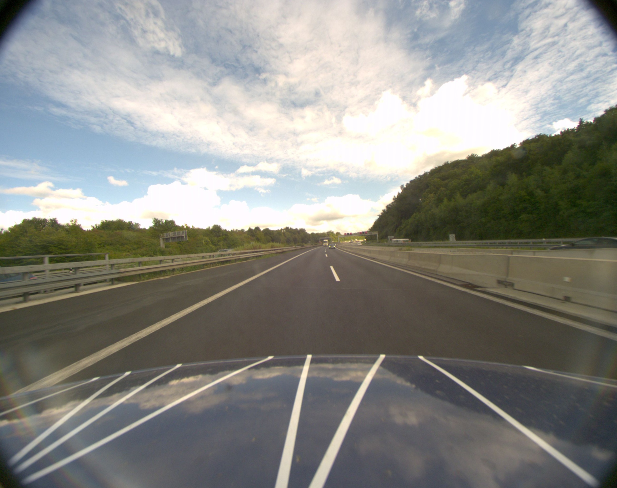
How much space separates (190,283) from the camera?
10.1 m

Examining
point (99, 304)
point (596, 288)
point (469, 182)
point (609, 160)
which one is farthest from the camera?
point (469, 182)

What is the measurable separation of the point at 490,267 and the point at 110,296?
12752mm

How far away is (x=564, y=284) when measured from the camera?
469 centimetres

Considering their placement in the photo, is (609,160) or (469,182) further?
(469,182)

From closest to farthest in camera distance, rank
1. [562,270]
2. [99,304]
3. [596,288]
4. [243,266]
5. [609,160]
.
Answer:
[596,288] < [562,270] < [99,304] < [243,266] < [609,160]

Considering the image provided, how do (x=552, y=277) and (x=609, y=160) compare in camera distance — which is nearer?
(x=552, y=277)

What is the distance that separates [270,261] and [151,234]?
62.5 metres

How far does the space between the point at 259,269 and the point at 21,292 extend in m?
9.87

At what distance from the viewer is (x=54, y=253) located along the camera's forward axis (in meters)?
21.1

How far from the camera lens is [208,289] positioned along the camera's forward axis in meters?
8.48

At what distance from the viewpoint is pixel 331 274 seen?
37.1 ft

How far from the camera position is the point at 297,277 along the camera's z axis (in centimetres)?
1082

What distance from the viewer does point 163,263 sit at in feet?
39.8

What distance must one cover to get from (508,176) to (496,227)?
13517mm

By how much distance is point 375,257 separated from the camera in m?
20.9

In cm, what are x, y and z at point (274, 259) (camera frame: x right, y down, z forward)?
(-395, 146, 2437)

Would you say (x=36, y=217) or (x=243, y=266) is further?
(x=36, y=217)

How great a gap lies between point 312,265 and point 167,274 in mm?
9164

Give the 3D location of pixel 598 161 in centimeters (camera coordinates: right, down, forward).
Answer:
(4377, -1286, 3284)

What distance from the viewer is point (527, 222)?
41.4 metres

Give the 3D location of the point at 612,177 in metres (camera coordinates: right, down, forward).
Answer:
(40.13, -9.05, 28.72)

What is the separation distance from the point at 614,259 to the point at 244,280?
12.3 m
